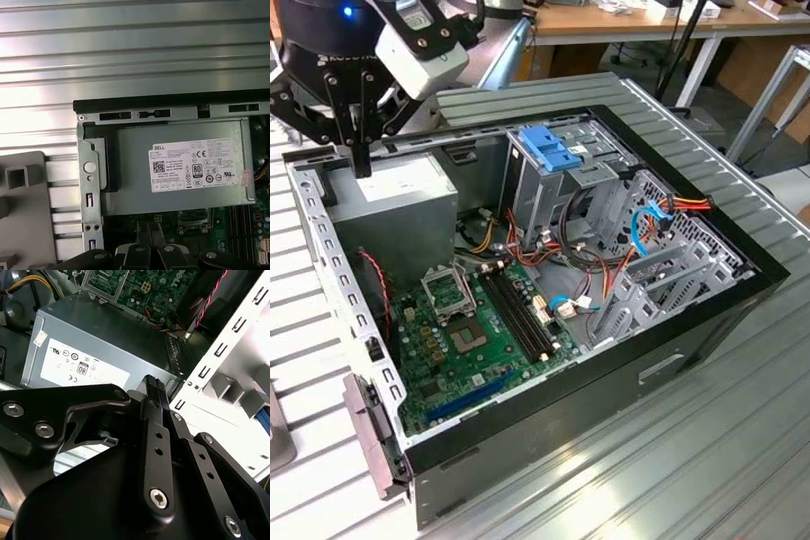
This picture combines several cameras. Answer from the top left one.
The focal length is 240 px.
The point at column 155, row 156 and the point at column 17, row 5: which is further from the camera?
the point at column 17, row 5
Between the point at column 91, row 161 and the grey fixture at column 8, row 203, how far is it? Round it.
about 0.24 metres
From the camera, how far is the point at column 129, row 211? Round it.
about 0.21 metres
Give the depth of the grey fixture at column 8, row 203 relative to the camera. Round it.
about 0.36 metres
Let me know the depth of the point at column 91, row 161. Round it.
about 0.20 metres
